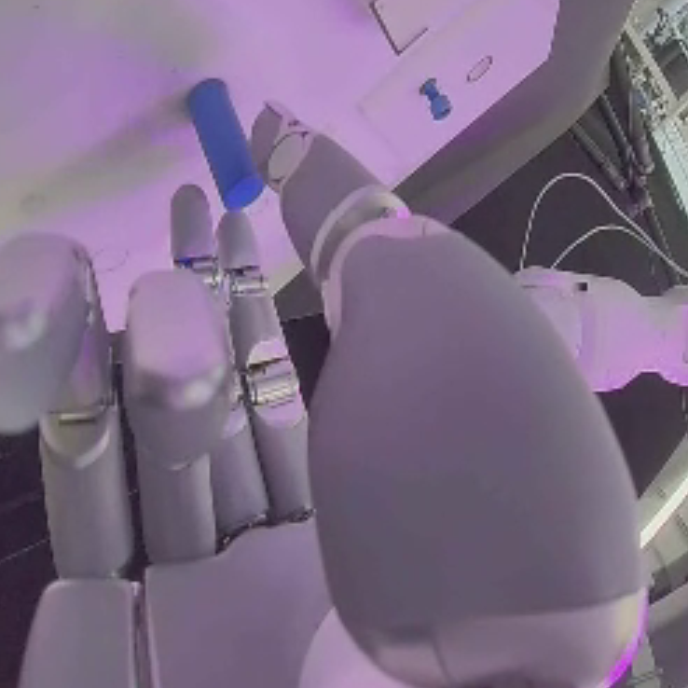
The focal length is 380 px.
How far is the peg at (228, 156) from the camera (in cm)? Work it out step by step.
Actual size: about 4.7 cm
Edge pixels: (199, 82), (247, 204)
Size in the image = sqrt((247 - 199)^2 + (204 - 82)^2) = 131 px
Distance from the camera = focal length * actual size / size in the image = 380 * 4.7 / 131 = 13.6 cm
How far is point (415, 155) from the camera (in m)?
0.33
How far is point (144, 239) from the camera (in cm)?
20.4
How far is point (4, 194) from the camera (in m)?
0.11
